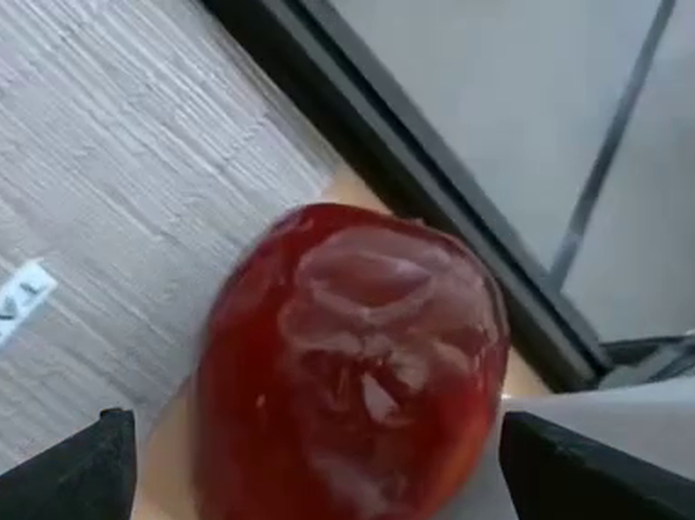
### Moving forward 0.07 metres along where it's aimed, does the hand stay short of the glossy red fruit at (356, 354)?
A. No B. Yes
A. No

